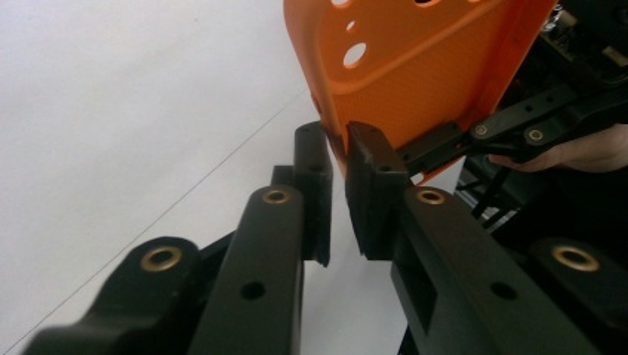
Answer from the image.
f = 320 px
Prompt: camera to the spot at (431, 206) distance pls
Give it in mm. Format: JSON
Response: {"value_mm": 75}

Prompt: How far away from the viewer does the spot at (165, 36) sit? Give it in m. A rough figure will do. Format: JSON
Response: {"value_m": 0.29}

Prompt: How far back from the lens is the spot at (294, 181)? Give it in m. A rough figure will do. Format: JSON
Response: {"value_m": 0.09}

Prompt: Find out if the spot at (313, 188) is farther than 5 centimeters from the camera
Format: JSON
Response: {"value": true}

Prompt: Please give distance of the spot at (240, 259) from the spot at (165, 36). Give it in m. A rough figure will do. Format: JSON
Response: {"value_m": 0.30}

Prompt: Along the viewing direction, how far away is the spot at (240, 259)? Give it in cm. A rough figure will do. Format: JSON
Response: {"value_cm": 6}

